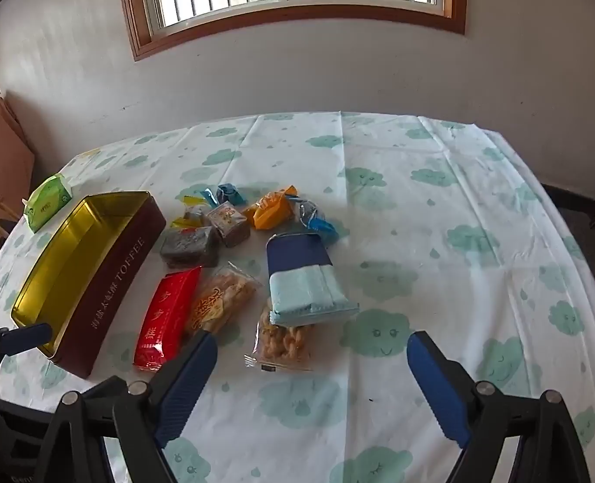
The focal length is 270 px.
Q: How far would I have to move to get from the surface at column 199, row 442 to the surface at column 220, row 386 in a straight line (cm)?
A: About 5.2cm.
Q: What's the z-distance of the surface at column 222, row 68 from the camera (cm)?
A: About 100.6cm.
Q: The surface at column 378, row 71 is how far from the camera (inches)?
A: About 37.1in.
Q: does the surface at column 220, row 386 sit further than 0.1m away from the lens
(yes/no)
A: Yes.
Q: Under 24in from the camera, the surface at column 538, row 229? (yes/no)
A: Yes.
